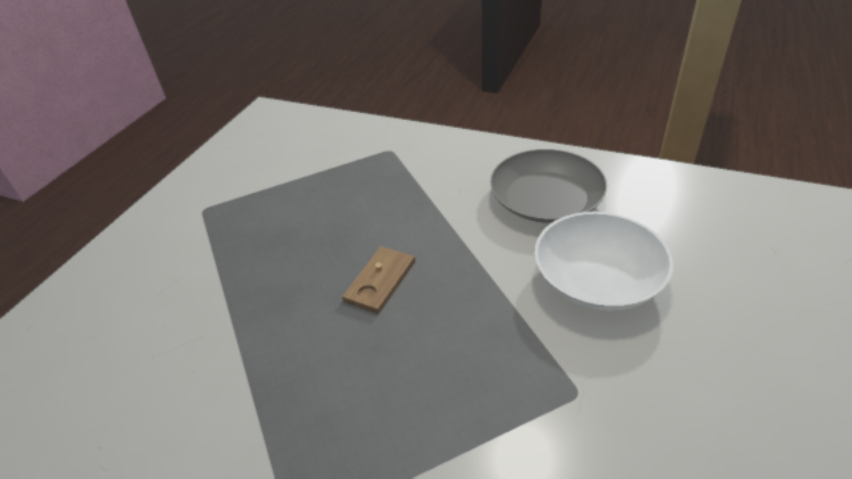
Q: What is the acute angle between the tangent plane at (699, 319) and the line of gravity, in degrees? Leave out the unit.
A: 90
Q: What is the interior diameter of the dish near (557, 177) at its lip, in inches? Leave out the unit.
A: 5
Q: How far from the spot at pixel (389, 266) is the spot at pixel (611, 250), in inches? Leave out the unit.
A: 9
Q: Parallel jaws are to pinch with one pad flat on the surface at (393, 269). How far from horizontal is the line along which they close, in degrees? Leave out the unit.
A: 90
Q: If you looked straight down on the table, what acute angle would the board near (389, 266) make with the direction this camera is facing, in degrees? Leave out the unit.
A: 30
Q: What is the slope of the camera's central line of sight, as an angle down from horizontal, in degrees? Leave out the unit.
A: 43
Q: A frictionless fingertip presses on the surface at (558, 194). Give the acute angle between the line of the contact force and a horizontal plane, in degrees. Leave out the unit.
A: 90
